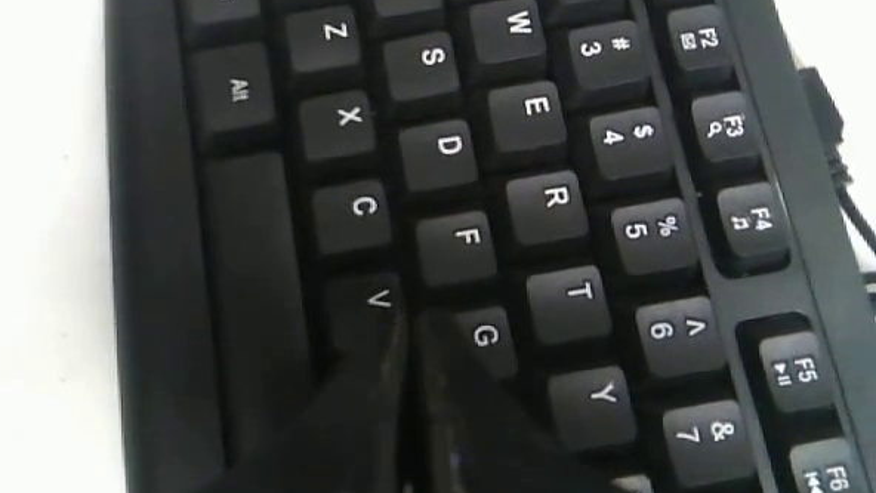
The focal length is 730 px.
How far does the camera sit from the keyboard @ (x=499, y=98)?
5.7 inches
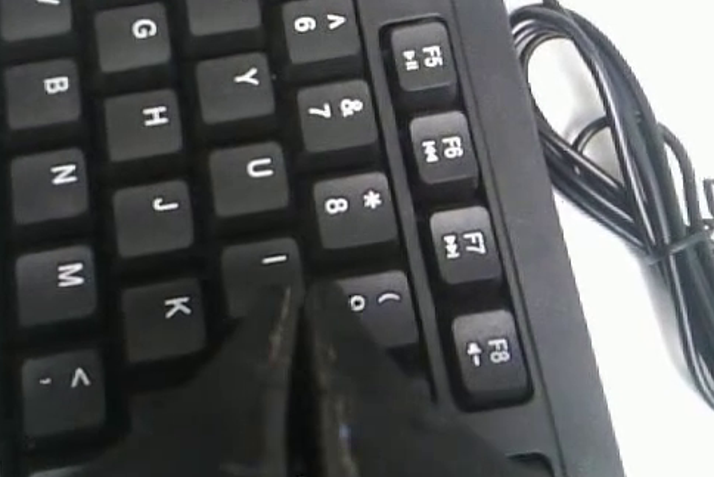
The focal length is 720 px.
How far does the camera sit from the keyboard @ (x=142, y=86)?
5.7 inches
